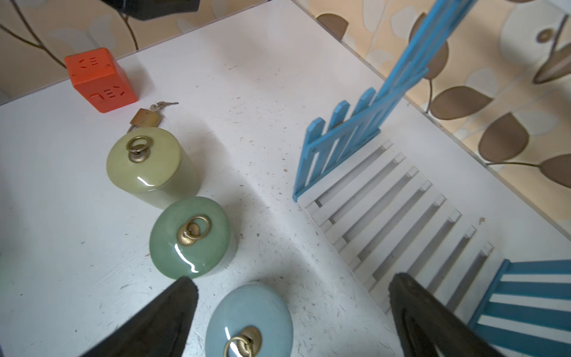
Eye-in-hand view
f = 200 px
How far does the camera sit from the surface at [320, 121]? In inches, please. Answer: Roughly 7.5 inches from the viewpoint.
camera to the surface at [380, 202] distance pls
In inches, please. Answer: That's 13.8 inches.
Give me the depth of the surface at [246, 322]. In inches, please. Answer: Roughly 7.1 inches from the viewpoint.
Next: the surface at [165, 307] or the surface at [125, 132], which is closer to the camera? Answer: The surface at [165, 307] is in front.
the depth at the surface at [499, 180]? In inches, please. Answer: Maybe 16.2 inches.
What's the distance from my viewpoint to the surface at [71, 170]? In inches, please. Answer: 11.9 inches.
